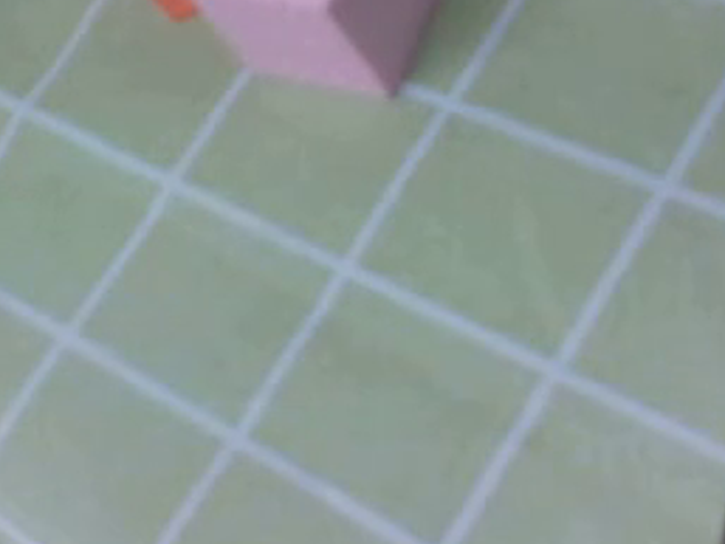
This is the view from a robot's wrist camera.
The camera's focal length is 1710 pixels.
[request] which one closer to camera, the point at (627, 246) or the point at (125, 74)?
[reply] The point at (627, 246).
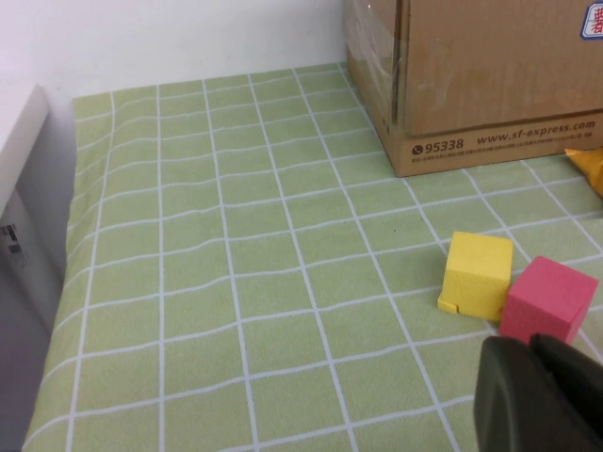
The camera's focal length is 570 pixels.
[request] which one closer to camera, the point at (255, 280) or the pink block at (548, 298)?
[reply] The pink block at (548, 298).
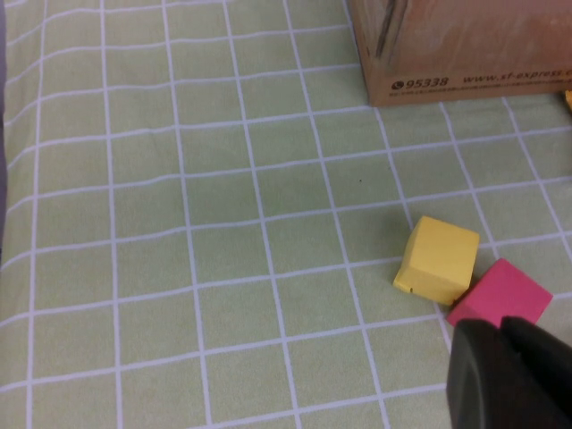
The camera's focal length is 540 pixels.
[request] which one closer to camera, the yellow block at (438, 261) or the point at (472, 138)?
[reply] The yellow block at (438, 261).
